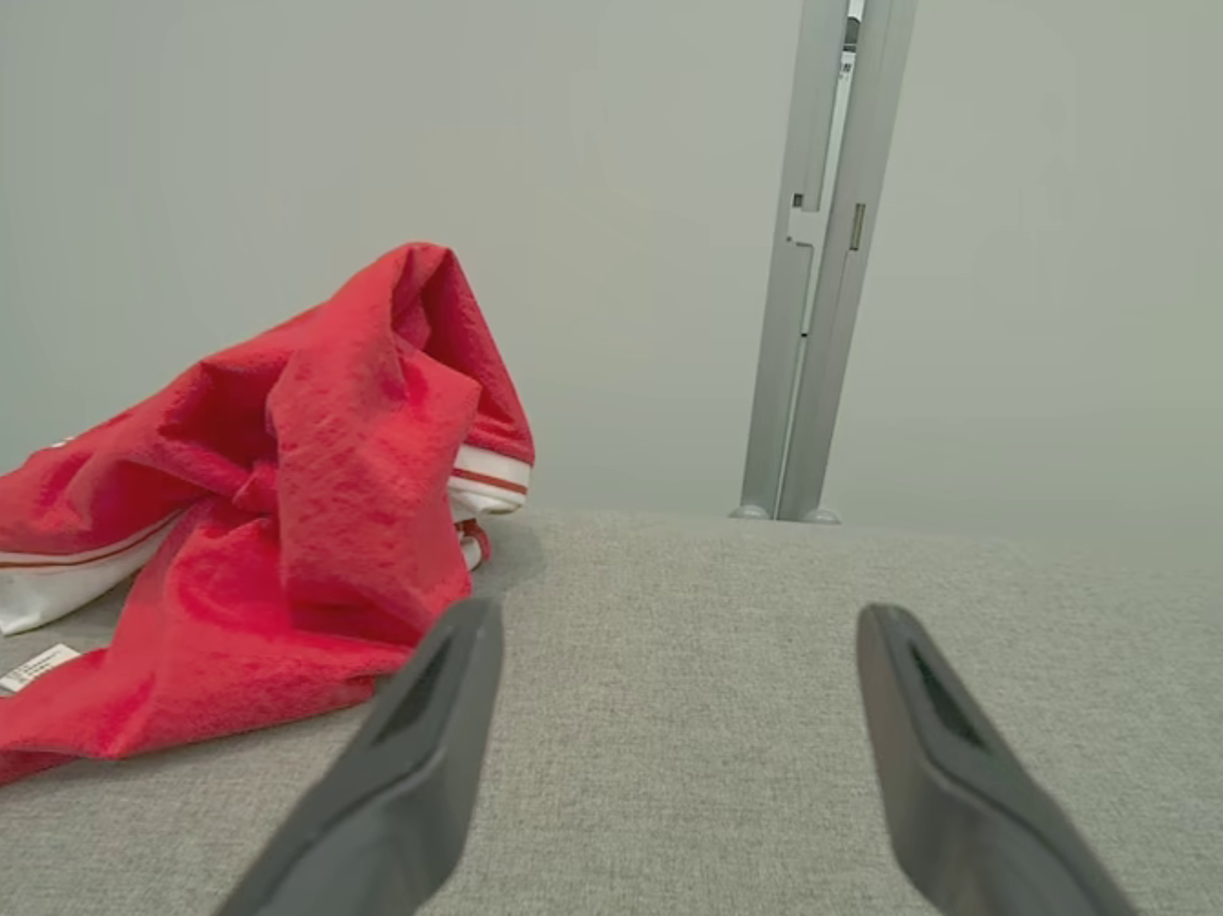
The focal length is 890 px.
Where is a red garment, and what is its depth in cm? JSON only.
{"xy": [298, 440], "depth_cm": 27.5}
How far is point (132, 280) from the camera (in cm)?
71.0
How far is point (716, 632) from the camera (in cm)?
36.2
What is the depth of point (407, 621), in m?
0.30
